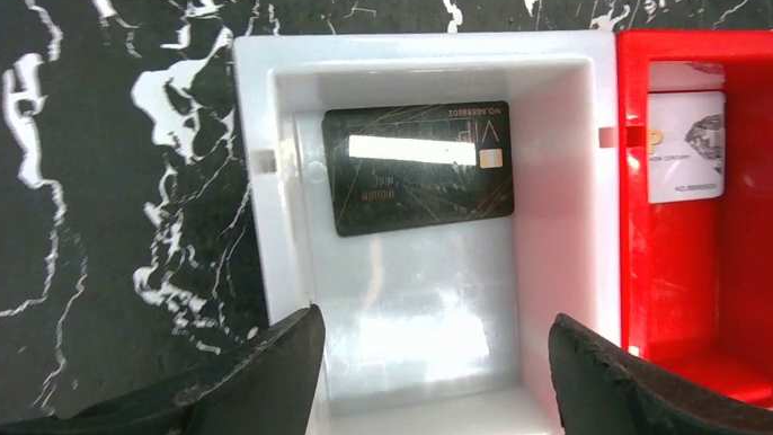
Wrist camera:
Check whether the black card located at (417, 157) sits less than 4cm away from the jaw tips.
no
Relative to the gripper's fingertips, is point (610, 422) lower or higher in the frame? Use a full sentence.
In the frame, point (610, 422) appears lower than the gripper's fingertips.
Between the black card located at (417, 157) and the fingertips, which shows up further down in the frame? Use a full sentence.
In the frame, the fingertips appear further down.
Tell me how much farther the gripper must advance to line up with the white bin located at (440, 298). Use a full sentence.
Along the tool axis, the white bin located at (440, 298) sits beyond the tool tip by 0.057m.
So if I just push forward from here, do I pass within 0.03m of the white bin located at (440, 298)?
no
